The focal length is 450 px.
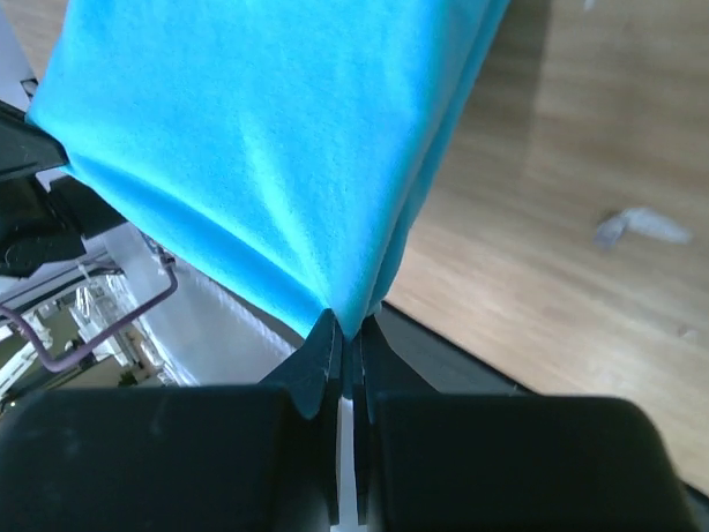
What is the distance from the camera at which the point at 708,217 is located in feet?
0.375

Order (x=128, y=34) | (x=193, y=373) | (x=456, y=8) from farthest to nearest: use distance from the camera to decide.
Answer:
(x=193, y=373) → (x=128, y=34) → (x=456, y=8)

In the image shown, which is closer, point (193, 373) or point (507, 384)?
point (507, 384)

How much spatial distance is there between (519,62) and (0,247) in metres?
0.410

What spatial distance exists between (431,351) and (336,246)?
0.389 feet

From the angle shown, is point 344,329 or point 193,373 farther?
point 193,373

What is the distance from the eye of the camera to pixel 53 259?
40.1cm

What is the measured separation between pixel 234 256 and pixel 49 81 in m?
0.137

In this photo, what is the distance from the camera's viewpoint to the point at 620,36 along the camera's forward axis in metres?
0.108

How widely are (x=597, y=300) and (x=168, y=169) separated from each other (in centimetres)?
16.9

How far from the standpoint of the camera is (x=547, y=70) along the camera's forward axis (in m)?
0.125

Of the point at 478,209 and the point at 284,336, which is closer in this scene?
the point at 478,209

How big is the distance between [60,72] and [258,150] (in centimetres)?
12.7

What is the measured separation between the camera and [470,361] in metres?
0.215

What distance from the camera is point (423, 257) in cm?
20.3

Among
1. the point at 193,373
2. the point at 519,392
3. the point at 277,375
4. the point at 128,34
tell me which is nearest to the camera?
the point at 277,375

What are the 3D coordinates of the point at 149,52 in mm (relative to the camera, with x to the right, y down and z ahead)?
(-80, -84, 176)

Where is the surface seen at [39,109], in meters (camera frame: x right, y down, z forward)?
(-0.154, -0.077, 0.220)

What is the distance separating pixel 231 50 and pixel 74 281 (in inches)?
29.03

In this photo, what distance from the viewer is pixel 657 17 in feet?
0.334

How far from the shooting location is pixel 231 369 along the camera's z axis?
0.573 m

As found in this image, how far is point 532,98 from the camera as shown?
0.132 m

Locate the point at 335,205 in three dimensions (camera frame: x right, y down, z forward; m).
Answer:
(-0.006, -0.018, 0.138)
